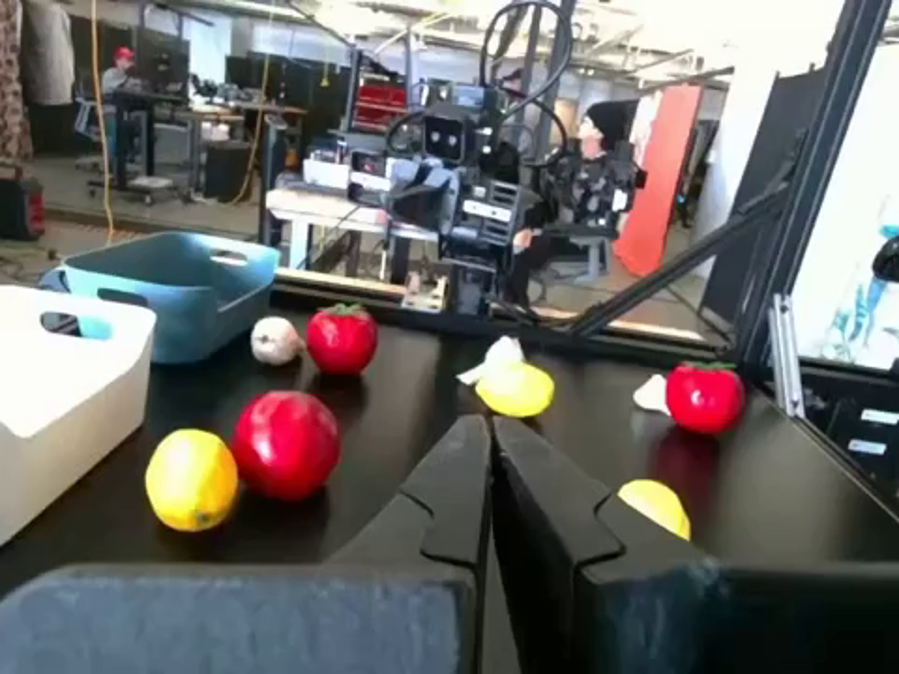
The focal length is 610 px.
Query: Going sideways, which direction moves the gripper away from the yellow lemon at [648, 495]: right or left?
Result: left
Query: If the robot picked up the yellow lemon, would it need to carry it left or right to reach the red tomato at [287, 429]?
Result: left
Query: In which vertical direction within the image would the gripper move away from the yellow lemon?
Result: up
